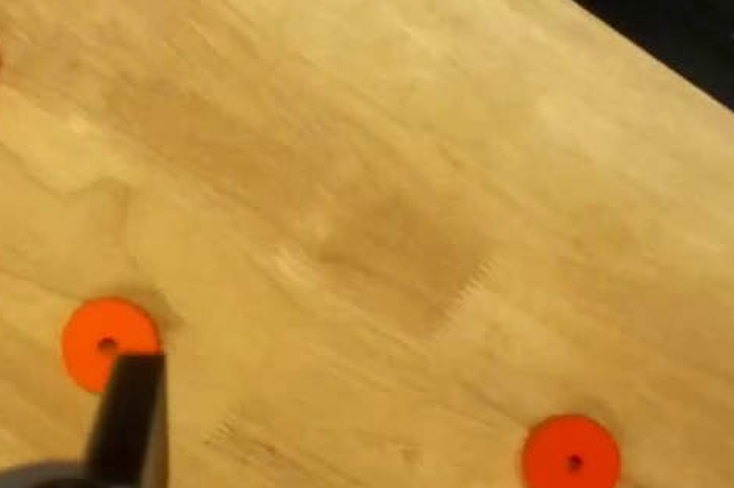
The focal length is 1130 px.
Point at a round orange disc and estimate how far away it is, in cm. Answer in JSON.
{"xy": [569, 459], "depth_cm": 44.7}
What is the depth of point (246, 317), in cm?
44.1
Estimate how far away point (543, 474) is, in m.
0.441
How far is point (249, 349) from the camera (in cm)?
44.2
